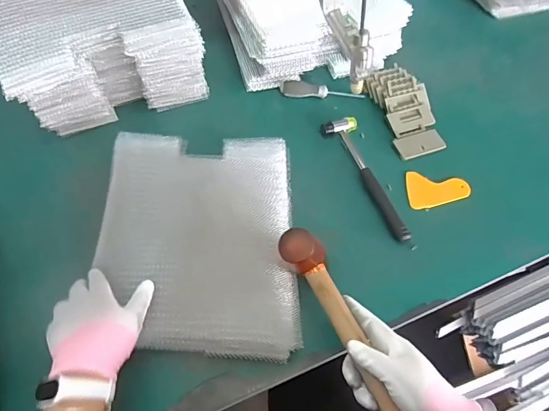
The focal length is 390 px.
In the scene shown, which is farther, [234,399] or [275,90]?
[275,90]

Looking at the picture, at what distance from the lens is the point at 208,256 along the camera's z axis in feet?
1.81

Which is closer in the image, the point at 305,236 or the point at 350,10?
the point at 305,236

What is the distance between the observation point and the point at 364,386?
0.44 m

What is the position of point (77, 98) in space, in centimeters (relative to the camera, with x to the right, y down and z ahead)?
(-31.3, -17.0, 59.4)

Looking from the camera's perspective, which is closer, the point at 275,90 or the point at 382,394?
the point at 382,394

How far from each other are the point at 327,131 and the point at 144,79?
0.32 m

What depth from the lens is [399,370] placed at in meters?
0.40

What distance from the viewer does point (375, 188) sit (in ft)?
2.09

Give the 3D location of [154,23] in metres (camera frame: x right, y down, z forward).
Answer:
(-0.169, -0.257, 0.532)

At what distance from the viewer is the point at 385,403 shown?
16.35 inches

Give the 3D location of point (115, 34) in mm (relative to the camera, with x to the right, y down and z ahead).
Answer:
(-230, -248, 543)

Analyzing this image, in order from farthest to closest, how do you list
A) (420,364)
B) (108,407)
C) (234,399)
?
(234,399) → (420,364) → (108,407)

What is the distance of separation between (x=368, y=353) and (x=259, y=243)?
21.6 centimetres

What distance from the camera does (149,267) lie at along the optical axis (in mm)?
521

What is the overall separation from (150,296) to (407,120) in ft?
1.74

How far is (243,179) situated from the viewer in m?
0.61

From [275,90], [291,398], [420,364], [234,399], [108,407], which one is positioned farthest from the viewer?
[275,90]

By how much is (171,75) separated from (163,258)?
0.31m

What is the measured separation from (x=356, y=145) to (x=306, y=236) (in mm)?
280

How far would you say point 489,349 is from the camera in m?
0.66

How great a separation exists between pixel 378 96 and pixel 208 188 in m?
0.37

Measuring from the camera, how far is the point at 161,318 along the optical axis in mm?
479
